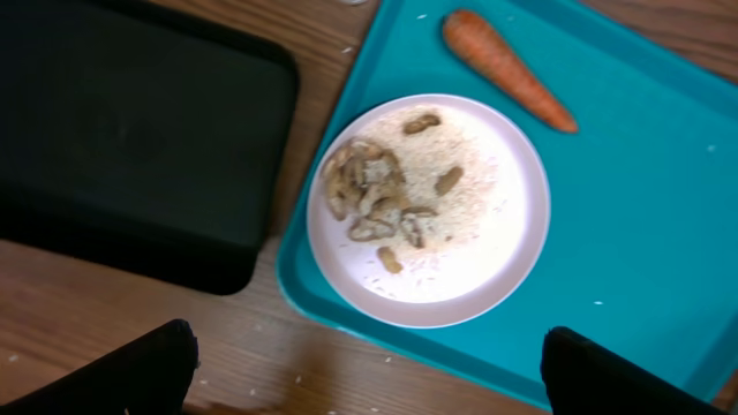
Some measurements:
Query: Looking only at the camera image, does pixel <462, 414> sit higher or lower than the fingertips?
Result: lower
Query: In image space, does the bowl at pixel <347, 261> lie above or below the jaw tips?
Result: above
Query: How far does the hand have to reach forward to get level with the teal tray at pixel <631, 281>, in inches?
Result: 7.6 in
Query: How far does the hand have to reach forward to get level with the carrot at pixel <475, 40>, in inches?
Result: 8.1 in
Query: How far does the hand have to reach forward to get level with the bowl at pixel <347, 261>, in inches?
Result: 7.4 in
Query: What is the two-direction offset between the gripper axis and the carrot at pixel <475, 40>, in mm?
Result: right by 72 mm, up by 63 mm
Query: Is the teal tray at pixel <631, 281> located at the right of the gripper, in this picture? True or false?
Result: true
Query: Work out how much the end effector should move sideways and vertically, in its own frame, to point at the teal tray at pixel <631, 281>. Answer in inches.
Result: right by 9.0 in, down by 5.1 in
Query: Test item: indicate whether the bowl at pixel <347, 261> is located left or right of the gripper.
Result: left
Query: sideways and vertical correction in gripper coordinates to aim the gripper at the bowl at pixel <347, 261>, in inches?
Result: left by 0.7 in, down by 4.1 in
